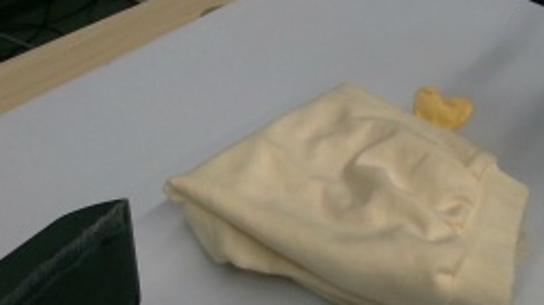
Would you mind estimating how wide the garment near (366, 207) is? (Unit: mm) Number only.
186
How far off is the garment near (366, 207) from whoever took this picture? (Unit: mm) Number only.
257
